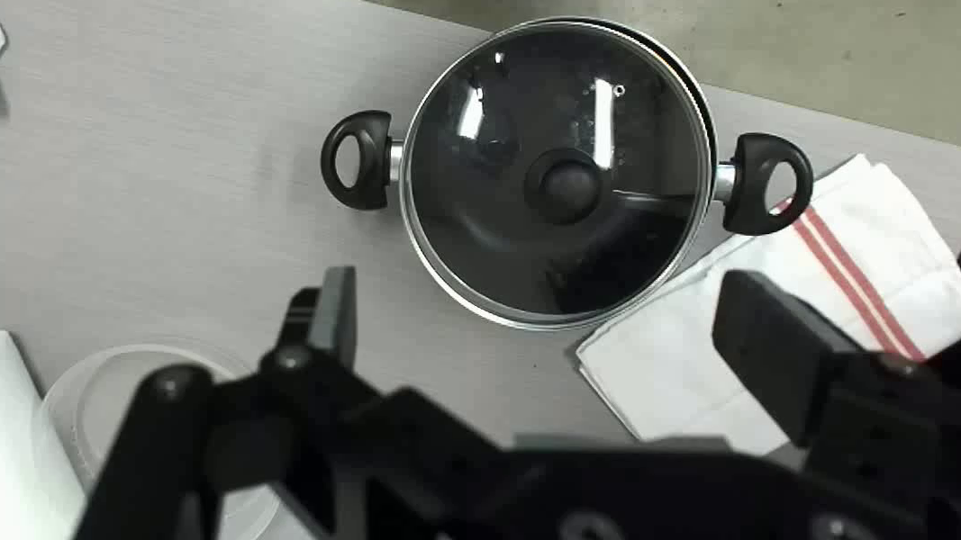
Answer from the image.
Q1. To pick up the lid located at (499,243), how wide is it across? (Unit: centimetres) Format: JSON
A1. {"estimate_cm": 25}

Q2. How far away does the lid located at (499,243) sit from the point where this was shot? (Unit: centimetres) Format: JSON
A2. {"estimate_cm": 62}

